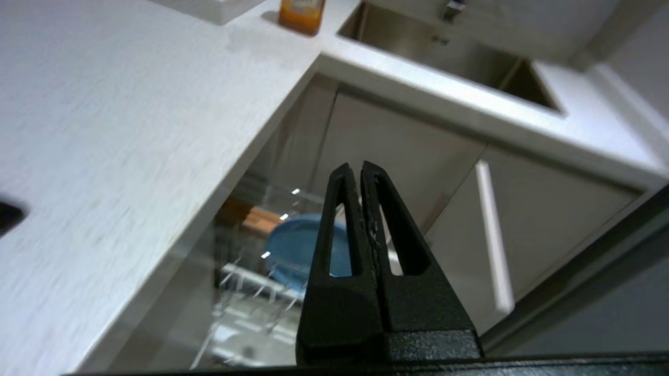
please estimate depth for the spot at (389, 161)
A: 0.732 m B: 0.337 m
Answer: A: 0.732 m
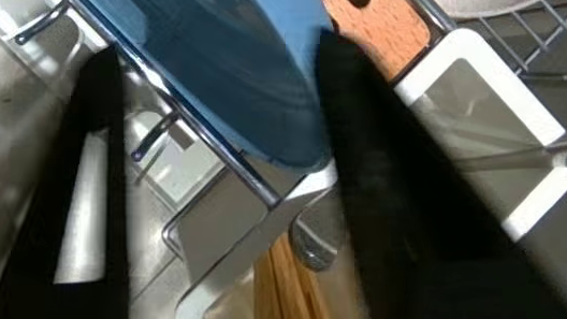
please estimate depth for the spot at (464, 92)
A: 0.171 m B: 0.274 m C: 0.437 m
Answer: B: 0.274 m
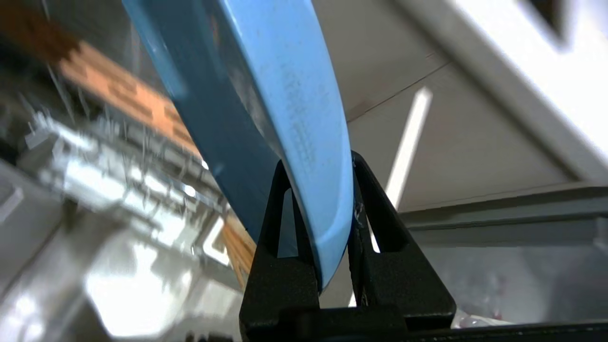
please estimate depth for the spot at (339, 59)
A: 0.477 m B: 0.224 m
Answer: A: 0.477 m
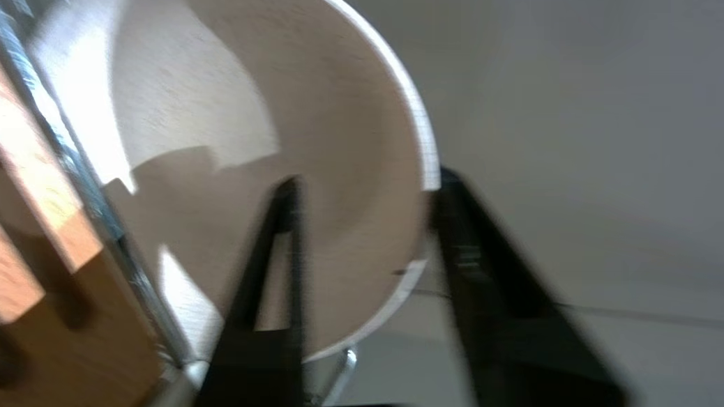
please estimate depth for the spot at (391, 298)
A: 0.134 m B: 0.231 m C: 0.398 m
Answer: A: 0.134 m
